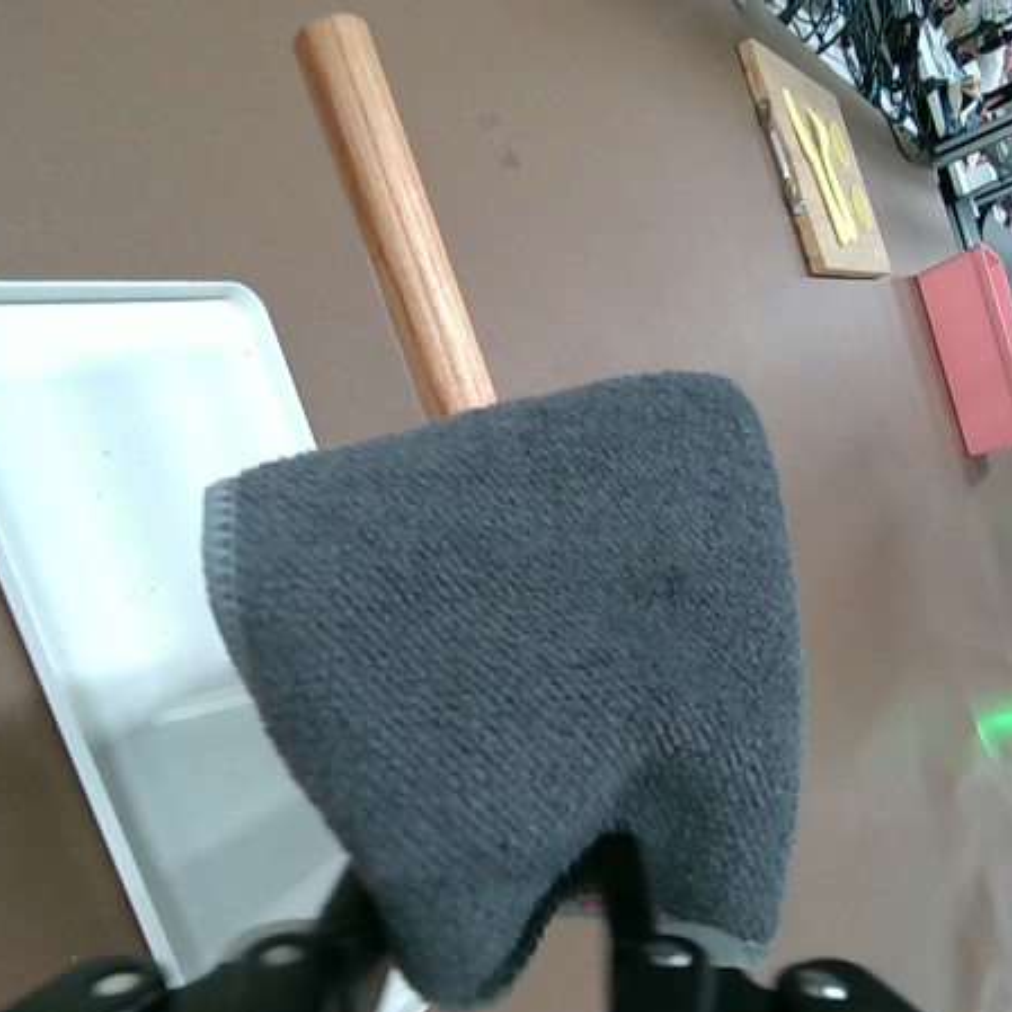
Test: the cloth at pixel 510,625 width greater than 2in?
Yes
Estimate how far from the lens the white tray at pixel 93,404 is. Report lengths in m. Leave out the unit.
0.24
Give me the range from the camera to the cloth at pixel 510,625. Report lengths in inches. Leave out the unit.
5
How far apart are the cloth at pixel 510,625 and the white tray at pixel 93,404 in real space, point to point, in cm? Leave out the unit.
18
